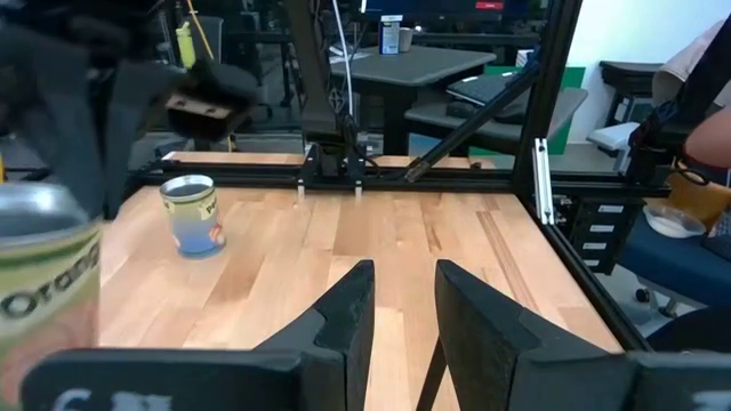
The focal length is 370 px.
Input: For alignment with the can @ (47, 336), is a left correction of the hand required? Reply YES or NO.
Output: YES
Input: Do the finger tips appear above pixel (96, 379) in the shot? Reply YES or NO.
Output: YES.
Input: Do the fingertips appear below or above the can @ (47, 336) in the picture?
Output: The fingertips appear above the can @ (47, 336) in the picture.
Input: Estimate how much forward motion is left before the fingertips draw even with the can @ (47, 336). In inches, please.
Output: The can @ (47, 336): 1.0 in.
